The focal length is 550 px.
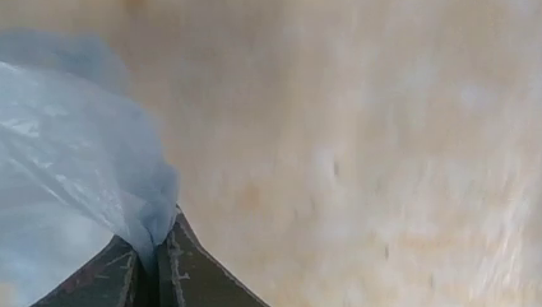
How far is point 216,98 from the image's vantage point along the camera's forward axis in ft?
1.188

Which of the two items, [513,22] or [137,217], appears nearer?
[137,217]

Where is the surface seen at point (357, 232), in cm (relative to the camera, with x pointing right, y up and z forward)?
(5.0, -4.8, 35.1)

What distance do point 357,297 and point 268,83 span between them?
14.3 cm

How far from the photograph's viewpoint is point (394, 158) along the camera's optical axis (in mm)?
345

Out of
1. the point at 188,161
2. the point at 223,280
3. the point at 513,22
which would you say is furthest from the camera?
the point at 188,161

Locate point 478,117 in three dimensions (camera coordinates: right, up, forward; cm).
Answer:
(11.5, 2.1, 33.5)

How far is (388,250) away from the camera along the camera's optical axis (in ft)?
1.145

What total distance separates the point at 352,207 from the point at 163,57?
0.510 feet

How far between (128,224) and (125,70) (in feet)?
0.901

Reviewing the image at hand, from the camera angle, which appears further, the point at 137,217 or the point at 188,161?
the point at 188,161

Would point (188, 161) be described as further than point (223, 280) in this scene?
Yes

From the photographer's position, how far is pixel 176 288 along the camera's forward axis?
8.7 cm

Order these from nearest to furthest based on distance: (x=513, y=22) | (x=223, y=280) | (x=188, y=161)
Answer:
(x=223, y=280) → (x=513, y=22) → (x=188, y=161)

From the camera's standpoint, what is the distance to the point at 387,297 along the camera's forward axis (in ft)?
1.152

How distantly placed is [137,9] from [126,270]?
30.7 centimetres

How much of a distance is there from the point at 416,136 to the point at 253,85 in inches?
4.02

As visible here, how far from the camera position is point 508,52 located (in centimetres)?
33.0

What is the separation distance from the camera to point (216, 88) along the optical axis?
36.2cm

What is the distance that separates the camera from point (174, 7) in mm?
363

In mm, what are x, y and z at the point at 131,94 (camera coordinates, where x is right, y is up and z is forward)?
(-97, 41, 373)

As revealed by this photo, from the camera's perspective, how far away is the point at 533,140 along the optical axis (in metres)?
0.331

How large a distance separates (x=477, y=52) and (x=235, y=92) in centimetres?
14.2
